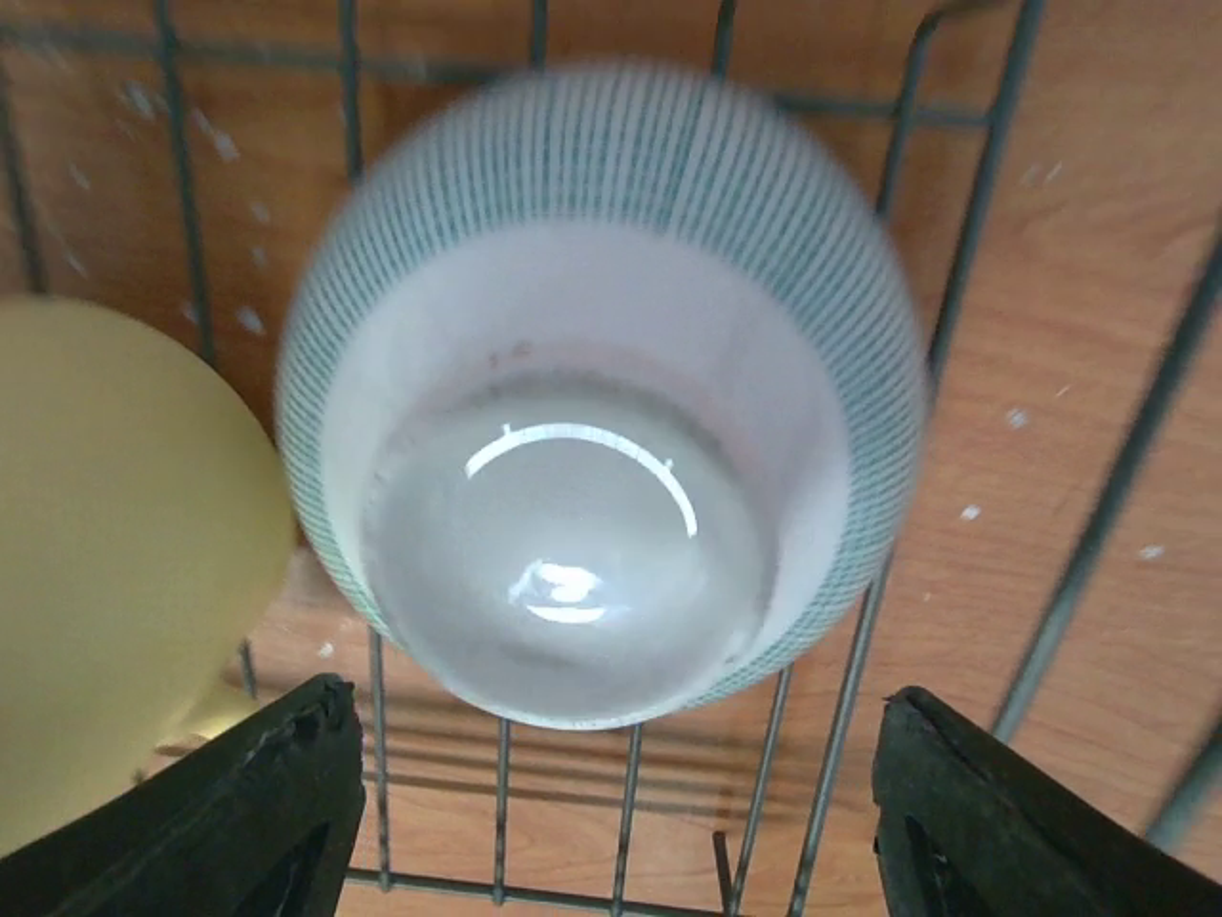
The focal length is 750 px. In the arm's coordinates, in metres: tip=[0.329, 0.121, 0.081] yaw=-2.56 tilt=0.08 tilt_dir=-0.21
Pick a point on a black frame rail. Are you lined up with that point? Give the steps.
Black frame rail: at (163, 48)
Where the gripper would land: (622, 709)
Error right in the picture: about -0.085 m
Error up in the picture: about 0.081 m
Picture right, in the arm's axes = (cos(yaw), sin(yaw)) = (cos(-2.56), sin(-2.56)) = (-0.836, -0.549)
Picture up, in the arm's axes = (-sin(yaw), cos(yaw)) = (0.549, -0.836)
Move = error right * picture right + error up * picture up = -0.085 * (-0.836, -0.549) + 0.081 * (0.549, -0.836) = (0.116, -0.021) m
Target = tip + move = (0.329, 0.121) + (0.116, -0.021) = (0.445, 0.100) m
Distance to move = sqrt(0.116^2 + (-0.021)^2) = 0.118 m
Lined up (within 0.02 m)? 0.118 >= 0.02, so no
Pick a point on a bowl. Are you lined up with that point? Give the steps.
Bowl: at (600, 402)
Where the gripper would land: (622, 709)
Error right in the picture: about -0.001 m
Error up in the picture: about 0.042 m
Picture right, in the arm's axes = (cos(yaw), sin(yaw)) = (cos(-2.56), sin(-2.56)) = (-0.836, -0.549)
Picture up, in the arm's axes = (-sin(yaw), cos(yaw)) = (0.549, -0.836)
Move = error right * picture right + error up * picture up = -0.001 * (-0.836, -0.549) + 0.042 * (0.549, -0.836) = (0.024, -0.035) m
Target = tip + move = (0.329, 0.121) + (0.024, -0.035) = (0.353, 0.086) m
Distance to move = sqrt(0.024^2 + (-0.035)^2) = 0.042 m
Lined up (within 0.02 m)? 0.042 >= 0.02, so no
